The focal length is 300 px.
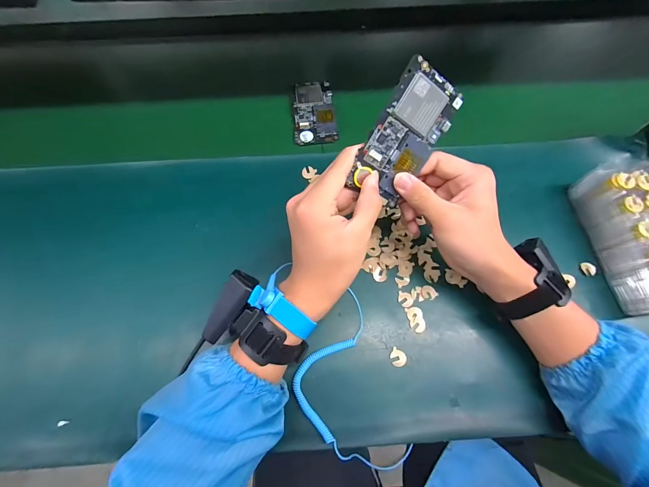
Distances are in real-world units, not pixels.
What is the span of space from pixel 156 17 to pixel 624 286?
1018 millimetres

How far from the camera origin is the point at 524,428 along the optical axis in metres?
0.312

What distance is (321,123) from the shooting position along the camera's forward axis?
0.463 m

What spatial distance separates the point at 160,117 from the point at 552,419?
0.733 m

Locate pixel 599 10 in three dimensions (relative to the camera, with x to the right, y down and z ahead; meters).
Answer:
(0.619, -0.524, 0.680)

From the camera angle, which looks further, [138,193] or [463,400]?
[138,193]

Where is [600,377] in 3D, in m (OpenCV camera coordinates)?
(0.244, 0.118, 0.267)

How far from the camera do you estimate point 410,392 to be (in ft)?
1.061

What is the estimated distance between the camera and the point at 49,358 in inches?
13.81

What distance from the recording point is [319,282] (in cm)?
27.1

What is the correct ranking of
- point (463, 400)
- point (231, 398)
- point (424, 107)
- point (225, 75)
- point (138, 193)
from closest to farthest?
point (231, 398) → point (424, 107) → point (463, 400) → point (138, 193) → point (225, 75)

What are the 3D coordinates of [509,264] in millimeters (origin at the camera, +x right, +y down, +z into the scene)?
(177, 20, 289)

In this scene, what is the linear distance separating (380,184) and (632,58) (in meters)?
0.846

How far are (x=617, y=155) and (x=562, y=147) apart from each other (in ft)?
0.221

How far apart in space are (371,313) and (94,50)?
33.76 inches

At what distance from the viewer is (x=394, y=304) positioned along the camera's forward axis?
357 millimetres

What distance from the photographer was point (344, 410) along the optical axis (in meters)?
0.322

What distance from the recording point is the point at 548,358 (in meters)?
0.298

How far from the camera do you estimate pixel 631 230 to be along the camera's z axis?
1.100 ft

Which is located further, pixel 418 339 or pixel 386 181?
pixel 418 339

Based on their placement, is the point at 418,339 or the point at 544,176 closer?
the point at 418,339

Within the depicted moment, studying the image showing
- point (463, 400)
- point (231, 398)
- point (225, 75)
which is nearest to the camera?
point (231, 398)
